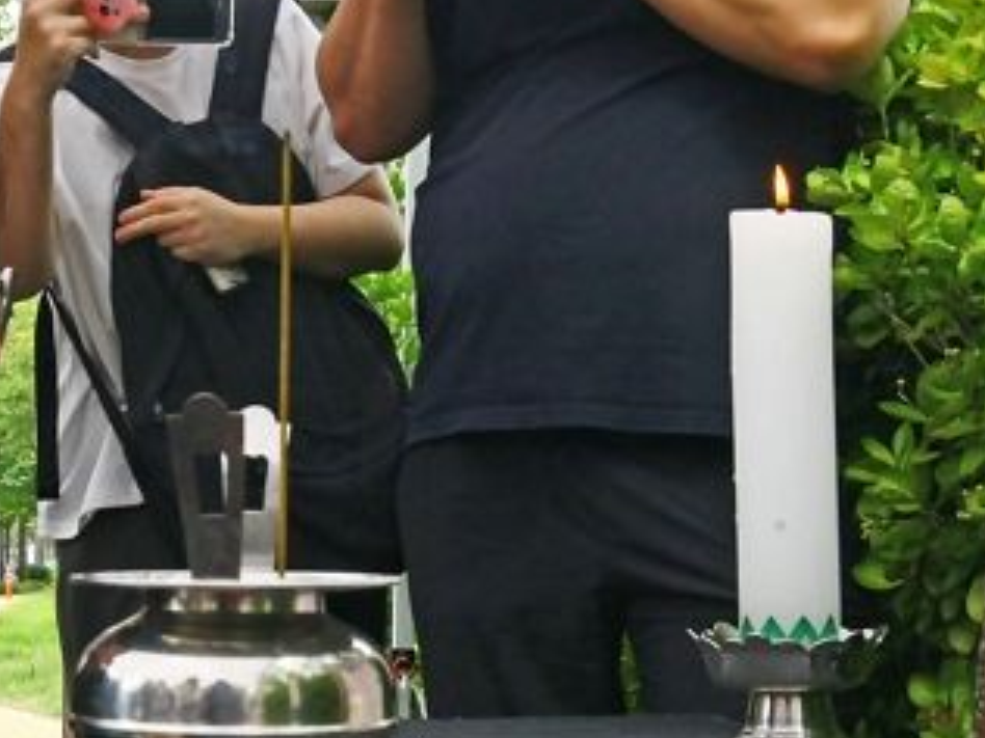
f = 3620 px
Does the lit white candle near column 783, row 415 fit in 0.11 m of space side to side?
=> yes
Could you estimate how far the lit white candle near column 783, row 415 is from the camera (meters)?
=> 1.58 m
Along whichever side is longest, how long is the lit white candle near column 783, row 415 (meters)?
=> 0.20 m
